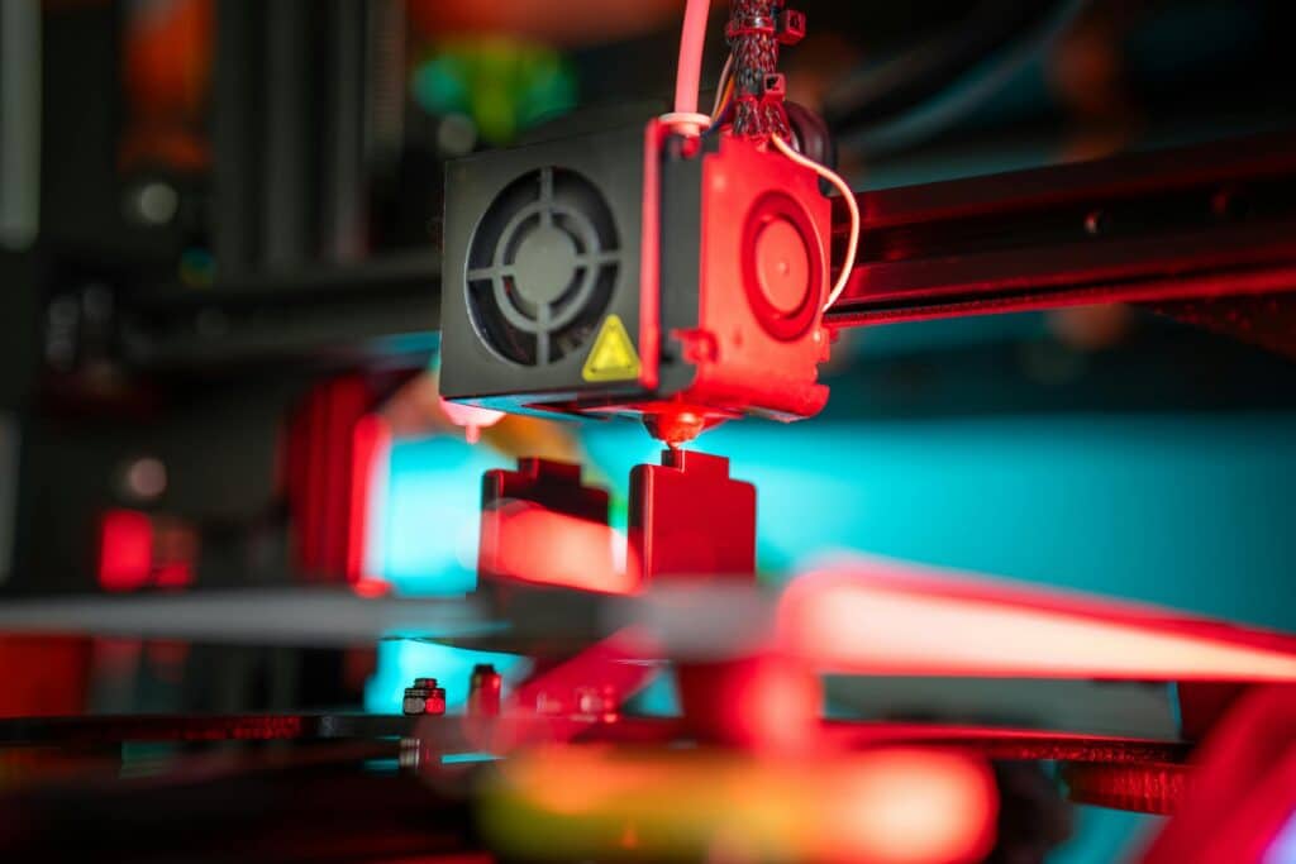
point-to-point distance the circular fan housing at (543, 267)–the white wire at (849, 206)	6.3 cm
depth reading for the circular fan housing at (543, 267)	41.2 cm
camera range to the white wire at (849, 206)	43.2 cm
